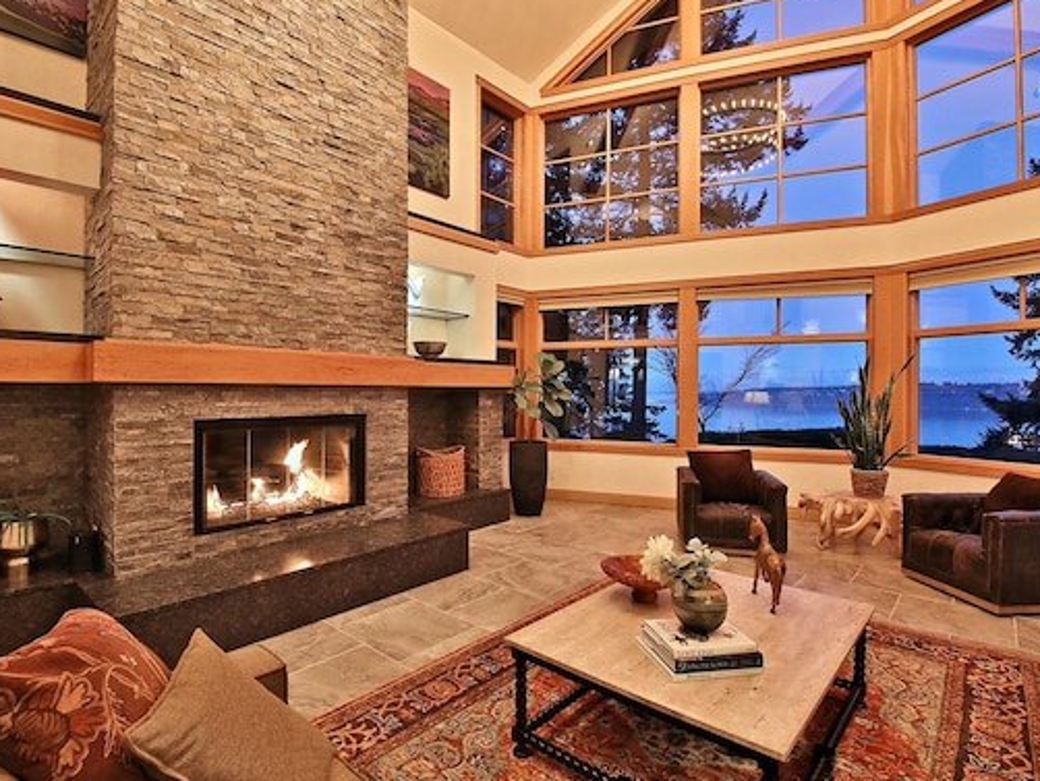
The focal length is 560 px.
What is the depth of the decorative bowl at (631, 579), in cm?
248.4
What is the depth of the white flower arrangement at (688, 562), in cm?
204.9
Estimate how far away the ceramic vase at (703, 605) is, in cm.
197.9
